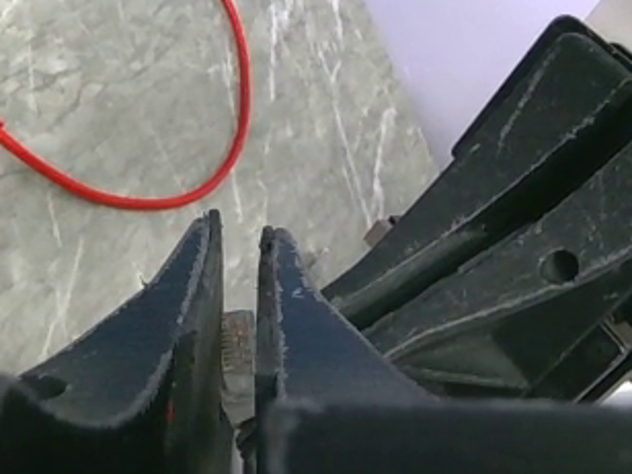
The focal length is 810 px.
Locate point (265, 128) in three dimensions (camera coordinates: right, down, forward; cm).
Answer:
(-3.5, -7.6, 55.5)

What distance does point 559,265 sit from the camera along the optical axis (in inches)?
7.29

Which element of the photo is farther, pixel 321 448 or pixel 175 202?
pixel 175 202

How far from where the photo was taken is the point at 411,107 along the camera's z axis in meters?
0.728

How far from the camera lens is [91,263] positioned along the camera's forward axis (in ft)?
1.368

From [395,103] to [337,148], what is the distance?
11.6 centimetres

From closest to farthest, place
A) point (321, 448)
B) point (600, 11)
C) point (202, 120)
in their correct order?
point (321, 448) → point (600, 11) → point (202, 120)

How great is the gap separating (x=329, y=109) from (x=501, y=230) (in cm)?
44.0

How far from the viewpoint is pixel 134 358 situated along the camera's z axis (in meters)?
0.086

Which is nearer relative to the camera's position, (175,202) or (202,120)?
(175,202)

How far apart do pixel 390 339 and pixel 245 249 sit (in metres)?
0.061

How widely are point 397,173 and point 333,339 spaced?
0.594m

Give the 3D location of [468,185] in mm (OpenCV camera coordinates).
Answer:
(36, -13, 194)

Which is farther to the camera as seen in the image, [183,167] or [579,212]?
[183,167]

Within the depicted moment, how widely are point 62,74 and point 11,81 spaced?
0.034m

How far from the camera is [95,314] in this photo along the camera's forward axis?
413mm

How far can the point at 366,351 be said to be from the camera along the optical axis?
0.296 feet

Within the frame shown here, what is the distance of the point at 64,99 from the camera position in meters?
0.424

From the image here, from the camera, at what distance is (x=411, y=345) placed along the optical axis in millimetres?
181

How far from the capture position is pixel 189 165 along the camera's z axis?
490 mm

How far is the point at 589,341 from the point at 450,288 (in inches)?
1.83

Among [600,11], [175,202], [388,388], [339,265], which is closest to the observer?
[388,388]

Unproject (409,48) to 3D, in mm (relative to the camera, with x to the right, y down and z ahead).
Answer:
(87, -176, 739)
